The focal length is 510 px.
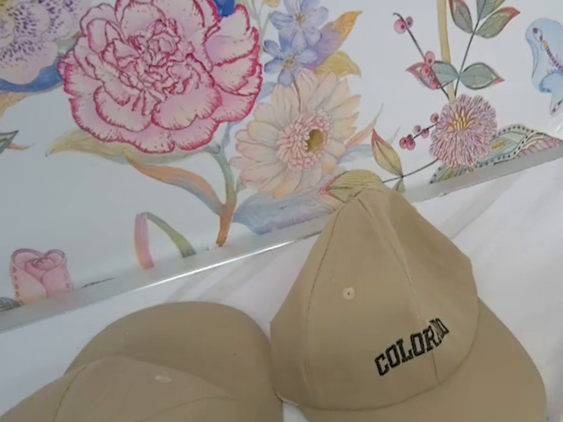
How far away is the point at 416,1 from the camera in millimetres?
498

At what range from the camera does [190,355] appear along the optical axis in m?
0.423

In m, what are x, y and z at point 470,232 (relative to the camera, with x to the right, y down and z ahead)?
(0.192, 0.018, 0.501)

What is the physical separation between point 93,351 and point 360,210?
24.3 cm

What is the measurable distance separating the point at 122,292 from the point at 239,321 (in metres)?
0.137

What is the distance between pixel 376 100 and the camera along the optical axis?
0.539 m

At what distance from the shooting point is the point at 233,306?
488 millimetres

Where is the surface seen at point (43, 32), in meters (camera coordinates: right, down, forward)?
(-0.158, -0.114, 0.457)

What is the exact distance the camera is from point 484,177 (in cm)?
57.8

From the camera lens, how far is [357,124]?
1.790ft

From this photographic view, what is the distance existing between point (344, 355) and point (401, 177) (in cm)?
28.8

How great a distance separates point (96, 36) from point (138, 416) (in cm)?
27.9

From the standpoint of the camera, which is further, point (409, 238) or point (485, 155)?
point (485, 155)

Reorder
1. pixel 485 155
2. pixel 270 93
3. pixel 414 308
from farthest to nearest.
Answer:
1. pixel 485 155
2. pixel 270 93
3. pixel 414 308

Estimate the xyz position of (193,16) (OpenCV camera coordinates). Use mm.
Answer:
(-59, -139, 466)

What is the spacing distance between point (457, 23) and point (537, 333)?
0.304 metres

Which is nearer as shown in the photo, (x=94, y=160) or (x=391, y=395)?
(x=391, y=395)

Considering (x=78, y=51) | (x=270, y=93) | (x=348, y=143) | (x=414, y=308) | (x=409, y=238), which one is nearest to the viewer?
(x=414, y=308)

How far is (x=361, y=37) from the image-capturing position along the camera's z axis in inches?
19.79

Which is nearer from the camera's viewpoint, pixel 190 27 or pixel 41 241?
pixel 190 27

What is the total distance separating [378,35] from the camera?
1.659ft

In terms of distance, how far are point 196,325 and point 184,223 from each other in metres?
0.137

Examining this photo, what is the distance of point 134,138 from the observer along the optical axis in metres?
0.508
